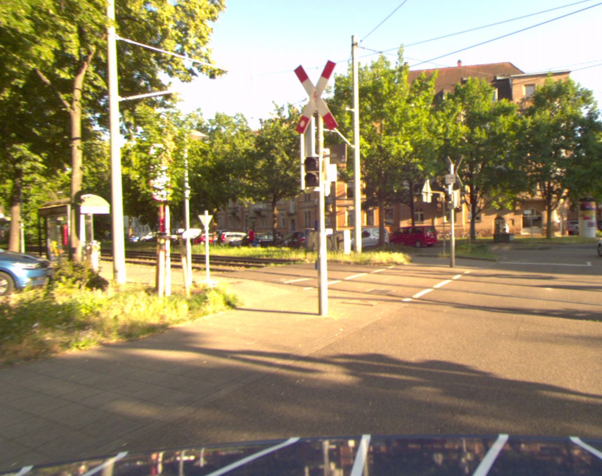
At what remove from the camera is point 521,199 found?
36.7m

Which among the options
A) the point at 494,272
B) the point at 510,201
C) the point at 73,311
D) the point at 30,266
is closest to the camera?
the point at 73,311

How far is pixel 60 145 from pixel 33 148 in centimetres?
196

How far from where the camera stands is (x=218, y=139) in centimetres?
4238

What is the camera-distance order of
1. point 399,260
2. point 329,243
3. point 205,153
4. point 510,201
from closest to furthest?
point 399,260
point 329,243
point 205,153
point 510,201

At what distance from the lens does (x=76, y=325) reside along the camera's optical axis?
735 centimetres

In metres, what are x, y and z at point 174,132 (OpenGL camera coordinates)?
(-2.63, 2.30, -9.35)

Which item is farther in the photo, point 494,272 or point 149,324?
point 494,272

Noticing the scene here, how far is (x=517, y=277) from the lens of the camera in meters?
11.4

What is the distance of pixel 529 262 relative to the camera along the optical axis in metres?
16.4

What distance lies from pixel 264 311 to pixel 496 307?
4736mm

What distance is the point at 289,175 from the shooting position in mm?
32978

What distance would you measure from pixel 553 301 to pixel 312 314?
16.7 feet

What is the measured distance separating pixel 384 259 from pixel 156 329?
10.4m

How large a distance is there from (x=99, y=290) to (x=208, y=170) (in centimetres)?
2476

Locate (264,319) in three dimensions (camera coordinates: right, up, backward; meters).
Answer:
(-0.61, -1.55, -7.94)

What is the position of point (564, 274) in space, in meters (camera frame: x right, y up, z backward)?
(8.34, -1.17, -11.64)

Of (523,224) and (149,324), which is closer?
(149,324)

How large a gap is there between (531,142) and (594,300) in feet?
83.3

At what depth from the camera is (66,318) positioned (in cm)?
746

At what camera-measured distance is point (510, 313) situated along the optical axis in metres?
7.07

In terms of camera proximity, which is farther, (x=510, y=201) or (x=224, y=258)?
(x=510, y=201)

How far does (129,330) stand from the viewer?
7.14 meters
